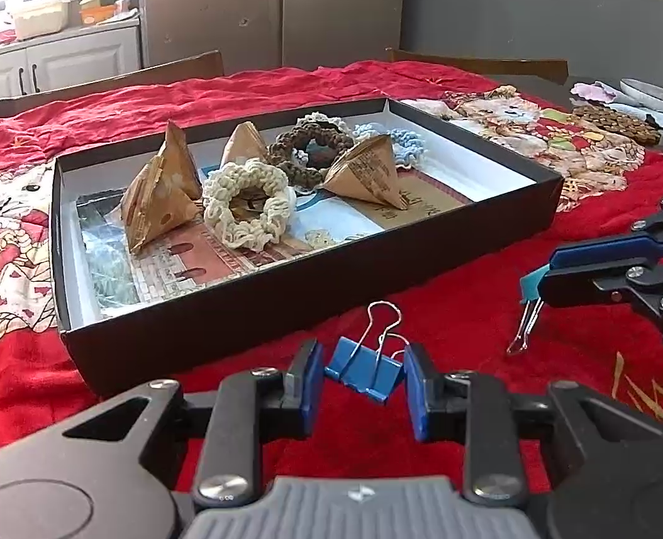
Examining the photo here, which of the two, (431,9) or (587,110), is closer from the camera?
(587,110)

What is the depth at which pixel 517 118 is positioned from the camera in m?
0.531

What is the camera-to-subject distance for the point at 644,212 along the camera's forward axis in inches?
13.44

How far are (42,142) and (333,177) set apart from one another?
35.5 centimetres

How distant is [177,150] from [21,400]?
19.9cm

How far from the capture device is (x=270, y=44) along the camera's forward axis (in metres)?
1.394

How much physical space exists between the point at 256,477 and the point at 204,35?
1492 millimetres

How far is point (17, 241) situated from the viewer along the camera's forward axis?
0.920 feet

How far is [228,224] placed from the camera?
10.57 inches

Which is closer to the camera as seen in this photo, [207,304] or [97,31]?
[207,304]

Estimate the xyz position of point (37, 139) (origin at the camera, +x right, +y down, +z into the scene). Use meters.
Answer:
(-0.343, -0.143, 0.449)

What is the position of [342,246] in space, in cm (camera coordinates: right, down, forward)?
(0.5, -1.1, 21.7)

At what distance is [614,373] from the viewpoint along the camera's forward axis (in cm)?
19.7

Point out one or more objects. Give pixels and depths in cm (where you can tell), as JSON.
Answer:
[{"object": "black shallow box", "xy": [305, 293], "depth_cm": 21.9}, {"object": "blue binder clip", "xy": [365, 375], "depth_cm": 15.6}, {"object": "cream crocheted ring", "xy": [246, 204]}]

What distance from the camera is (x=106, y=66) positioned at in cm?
150.4

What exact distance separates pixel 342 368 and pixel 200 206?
0.186 m

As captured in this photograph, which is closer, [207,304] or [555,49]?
[207,304]

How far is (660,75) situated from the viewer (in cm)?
79.6
